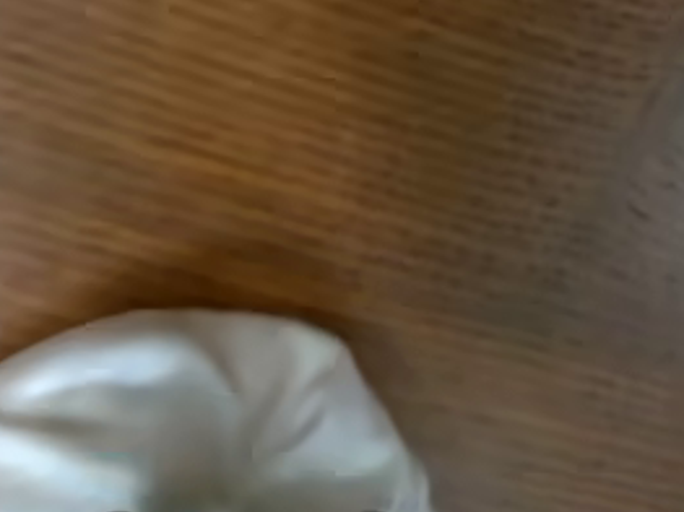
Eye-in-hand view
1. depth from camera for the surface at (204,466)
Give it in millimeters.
111 millimeters from the camera.
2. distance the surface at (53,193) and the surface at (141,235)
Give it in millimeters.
I'd say 12 millimeters.
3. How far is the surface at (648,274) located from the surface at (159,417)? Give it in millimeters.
About 70 millimeters.
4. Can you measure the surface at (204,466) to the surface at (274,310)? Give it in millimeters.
Somewhere around 23 millimeters.
